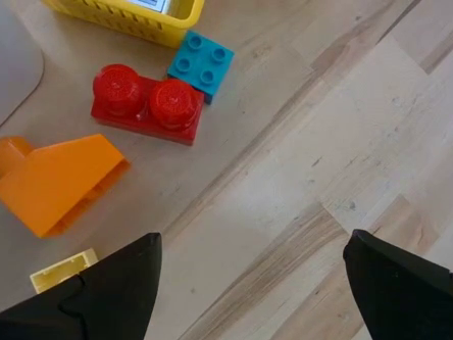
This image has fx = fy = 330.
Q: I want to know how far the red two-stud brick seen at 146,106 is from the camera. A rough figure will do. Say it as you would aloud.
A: Seven inches.
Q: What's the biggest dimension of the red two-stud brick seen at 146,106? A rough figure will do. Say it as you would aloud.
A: Two inches.
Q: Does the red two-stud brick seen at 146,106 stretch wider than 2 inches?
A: No.
